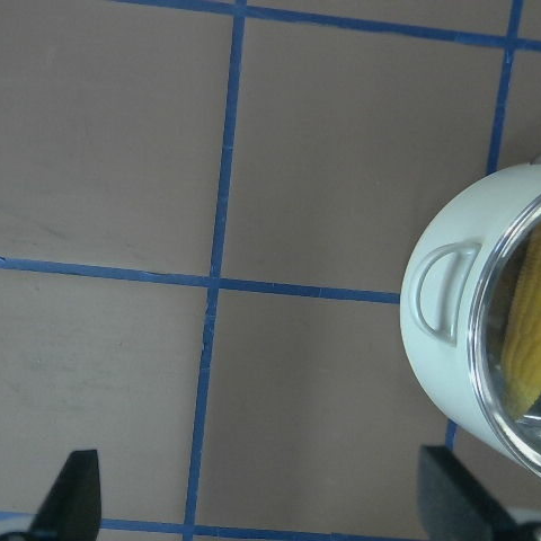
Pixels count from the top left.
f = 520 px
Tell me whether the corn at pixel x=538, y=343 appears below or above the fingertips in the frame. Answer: above
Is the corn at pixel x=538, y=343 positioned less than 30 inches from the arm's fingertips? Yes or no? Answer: yes
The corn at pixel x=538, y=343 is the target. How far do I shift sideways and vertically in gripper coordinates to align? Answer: 9.5 inches right and 0.9 inches down
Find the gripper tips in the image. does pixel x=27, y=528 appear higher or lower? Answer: lower
